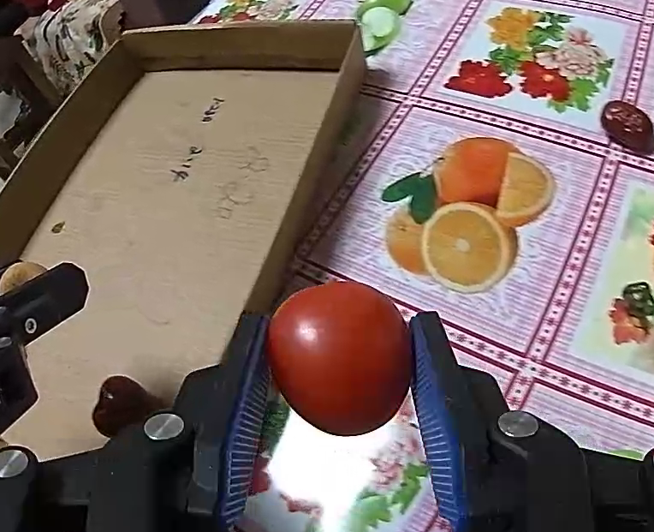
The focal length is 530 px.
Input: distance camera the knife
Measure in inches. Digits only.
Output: not in frame
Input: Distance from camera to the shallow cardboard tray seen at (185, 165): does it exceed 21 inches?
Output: no
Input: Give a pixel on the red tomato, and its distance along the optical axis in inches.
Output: (340, 355), 4 inches
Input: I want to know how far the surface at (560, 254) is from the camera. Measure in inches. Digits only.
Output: 9
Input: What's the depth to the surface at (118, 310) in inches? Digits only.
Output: 11
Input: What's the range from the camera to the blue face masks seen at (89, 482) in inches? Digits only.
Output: blue face masks not found
